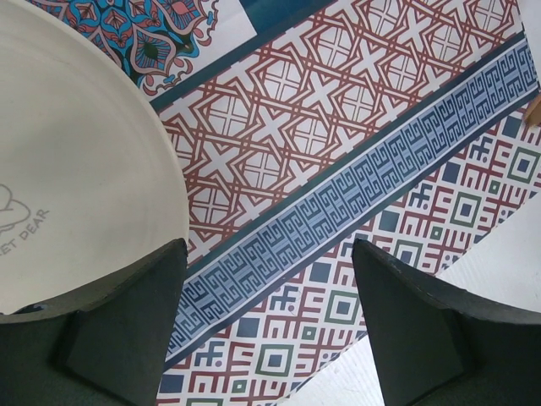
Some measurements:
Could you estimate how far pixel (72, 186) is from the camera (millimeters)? 171
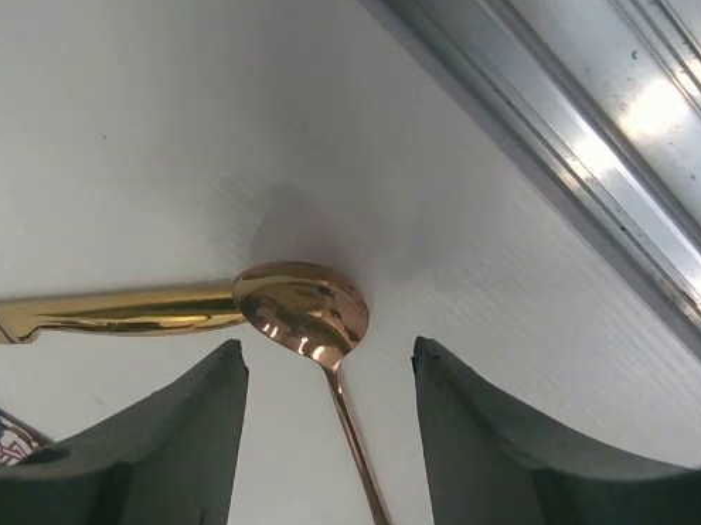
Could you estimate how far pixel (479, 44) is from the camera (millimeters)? 150
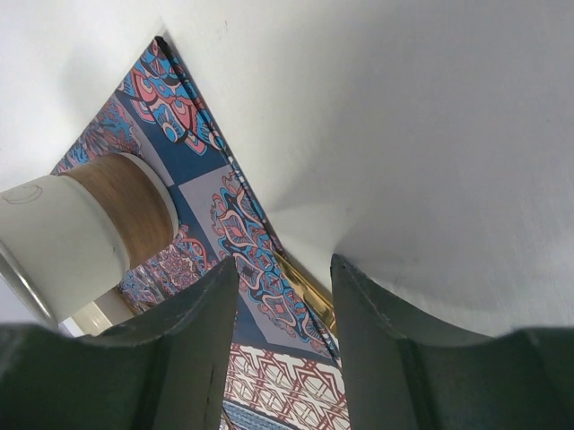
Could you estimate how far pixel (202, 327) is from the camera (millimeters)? 85
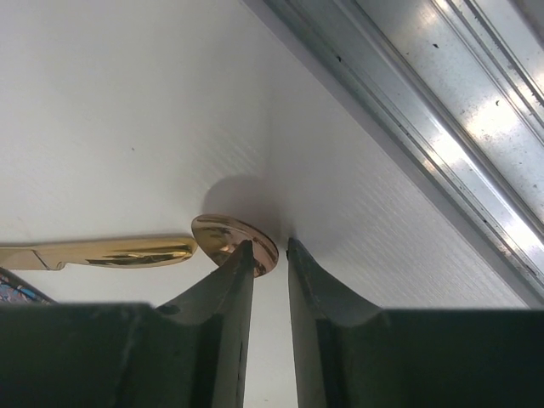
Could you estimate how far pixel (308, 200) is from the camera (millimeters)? 137
